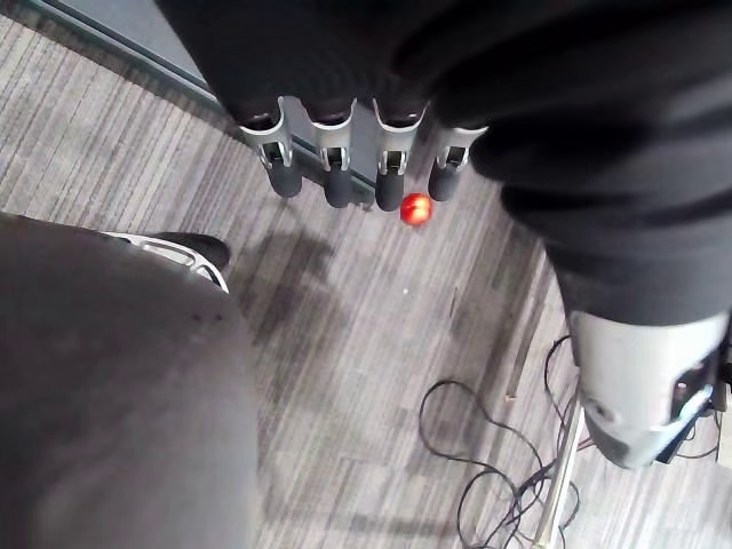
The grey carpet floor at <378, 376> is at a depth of 28.1 in.
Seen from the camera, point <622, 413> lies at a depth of 4.2 in.
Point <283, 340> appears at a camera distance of 25.0 in.
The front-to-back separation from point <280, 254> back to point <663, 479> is 18.2 in.
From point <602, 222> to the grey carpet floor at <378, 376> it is 26.8 in.
